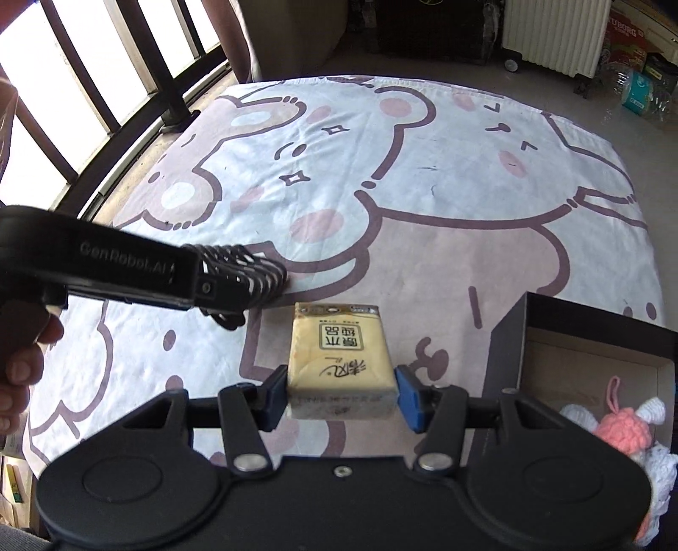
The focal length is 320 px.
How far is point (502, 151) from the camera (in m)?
0.32
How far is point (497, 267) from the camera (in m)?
0.25
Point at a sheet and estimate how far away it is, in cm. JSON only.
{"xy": [466, 148], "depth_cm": 32.6}
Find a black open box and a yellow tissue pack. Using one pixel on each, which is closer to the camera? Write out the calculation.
Black open box: pixel (593, 352), depth: about 19.7 cm
Yellow tissue pack: pixel (339, 360), depth: about 13.3 cm
Comparison: 13.3 < 19.7
Closer to the camera: yellow tissue pack
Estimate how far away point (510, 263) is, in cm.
25.1
